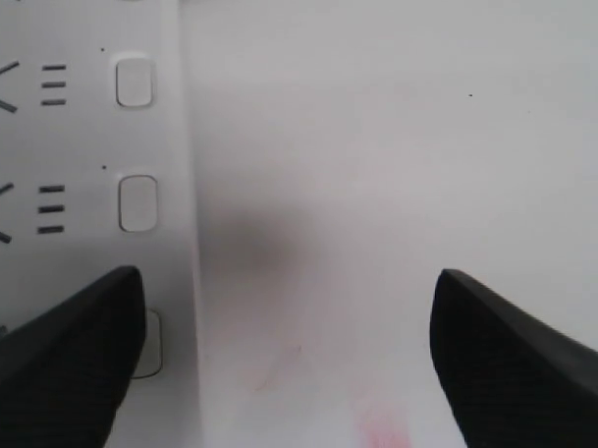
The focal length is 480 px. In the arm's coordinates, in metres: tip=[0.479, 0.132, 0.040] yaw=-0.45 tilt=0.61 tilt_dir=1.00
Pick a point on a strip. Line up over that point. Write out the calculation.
Strip: pixel (7, 187)
Where the gripper would land: (270, 322)
Offset right in the image ≈ -0.084 m
Offset up in the image ≈ 0.040 m
Image right, in the arm's axes = (cos(yaw), sin(yaw)) = (cos(-0.45), sin(-0.45)) = (0.900, -0.435)
Image up, in the arm's axes = (-sin(yaw), cos(yaw)) = (0.435, 0.900)
Move = offset right * image right + offset up * image up = -0.084 * (0.900, -0.435) + 0.040 * (0.435, 0.900) = (-0.058, 0.073) m
Target = tip + move = (0.479, 0.132) + (-0.058, 0.073) = (0.421, 0.205) m
Length of the move = sqrt((-0.058)^2 + 0.073^2) = 0.093 m
Lined up before the move (within 0.02 m)? 0.093 >= 0.02, so no
